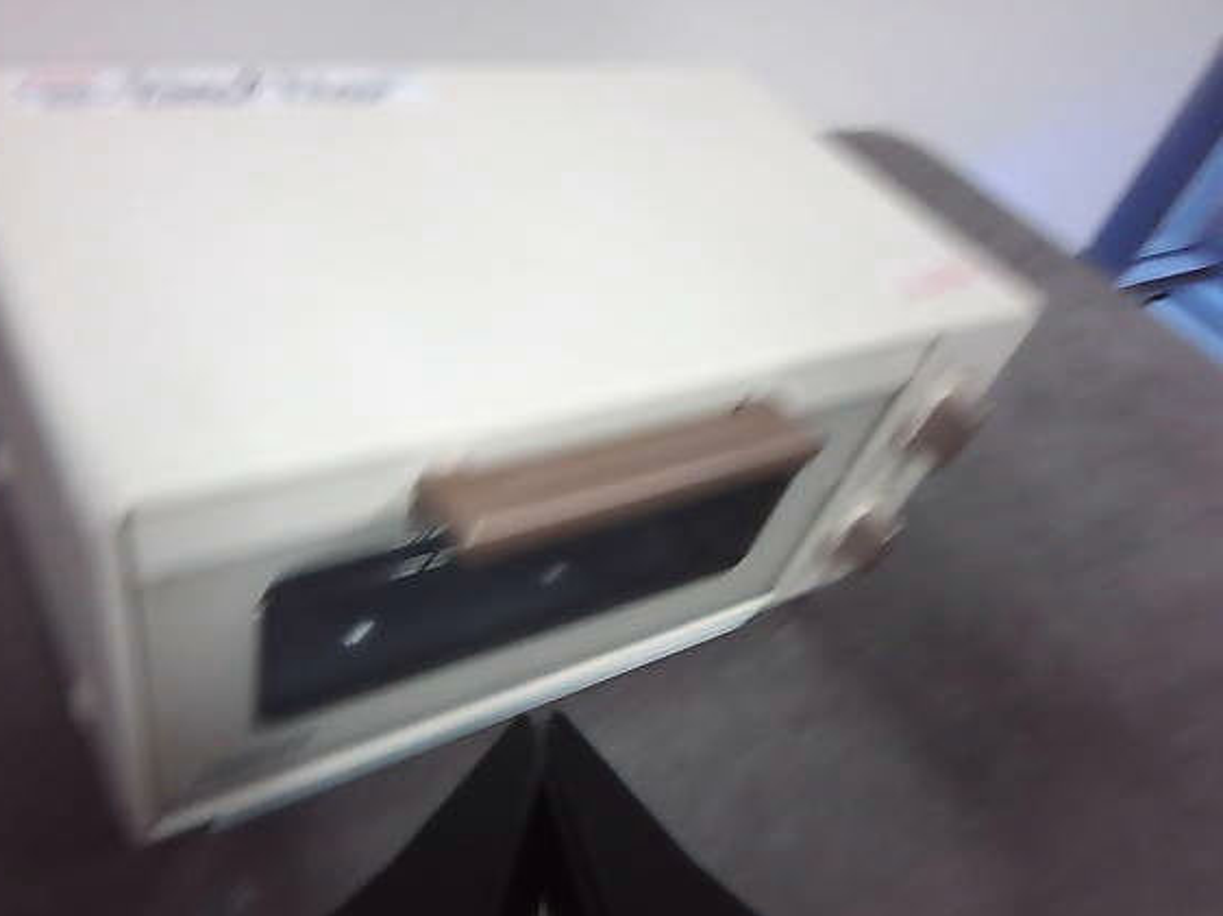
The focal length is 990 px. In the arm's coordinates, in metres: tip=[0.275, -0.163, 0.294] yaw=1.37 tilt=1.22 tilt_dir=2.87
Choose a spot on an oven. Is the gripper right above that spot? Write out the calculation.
Oven: at (486, 351)
Going straight down, the gripper lands: below the picture
Offset right in the picture: about -0.008 m
Offset up in the picture: about 0.171 m
Picture right, in the arm's axes = (cos(yaw), sin(yaw)) = (cos(1.37), sin(1.37)) = (0.199, 0.980)
Picture up, in the arm's axes = (-sin(yaw), cos(yaw)) = (-0.980, 0.199)
Move = offset right * picture right + offset up * picture up = -0.008 * (0.199, 0.980) + 0.171 * (-0.980, 0.199) = (-0.169, 0.026) m
Target = tip + move = (0.275, -0.163) + (-0.169, 0.026) = (0.106, -0.137) m
Distance to move = sqrt((-0.169)^2 + 0.026^2) = 0.171 m
Lined up (within 0.02 m)? 0.171 >= 0.02, so no
